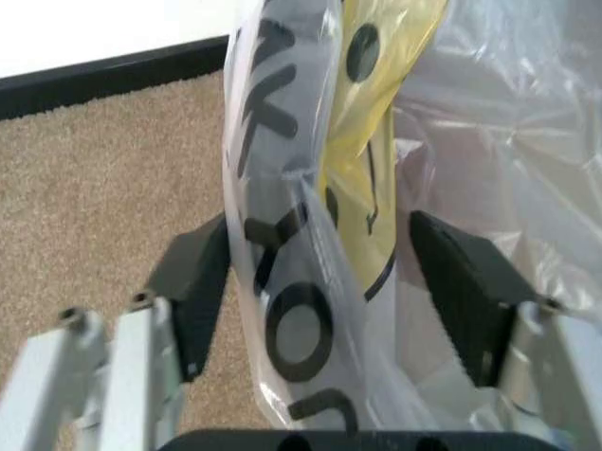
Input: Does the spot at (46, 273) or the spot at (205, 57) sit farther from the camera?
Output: The spot at (205, 57).
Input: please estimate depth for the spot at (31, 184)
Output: About 37.8 cm.
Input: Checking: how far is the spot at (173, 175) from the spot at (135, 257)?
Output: About 9.8 cm.
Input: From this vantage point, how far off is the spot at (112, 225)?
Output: About 39.3 cm.
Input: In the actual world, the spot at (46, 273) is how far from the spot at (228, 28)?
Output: About 32.9 cm.
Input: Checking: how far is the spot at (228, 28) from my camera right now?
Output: About 43.6 cm.
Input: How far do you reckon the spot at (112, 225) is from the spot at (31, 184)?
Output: About 10.1 cm.
